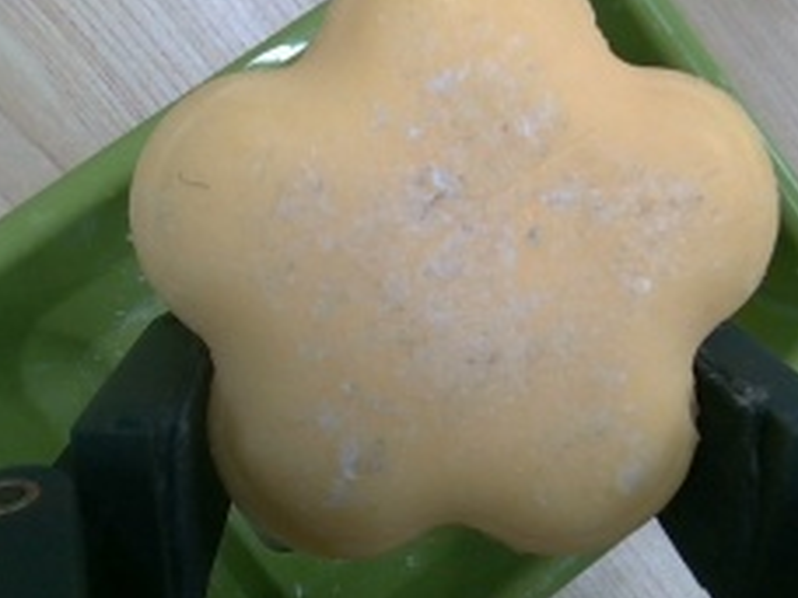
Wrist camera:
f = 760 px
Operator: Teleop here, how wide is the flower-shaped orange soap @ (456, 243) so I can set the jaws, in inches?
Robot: Probably around 2.4 in.
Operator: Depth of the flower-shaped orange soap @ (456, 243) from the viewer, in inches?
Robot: I'd say 2.7 in.
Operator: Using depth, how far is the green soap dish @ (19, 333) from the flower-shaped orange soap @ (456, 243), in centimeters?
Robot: About 8.1 cm apart.
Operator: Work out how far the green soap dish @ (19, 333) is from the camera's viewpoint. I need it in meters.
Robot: Around 0.117 m.
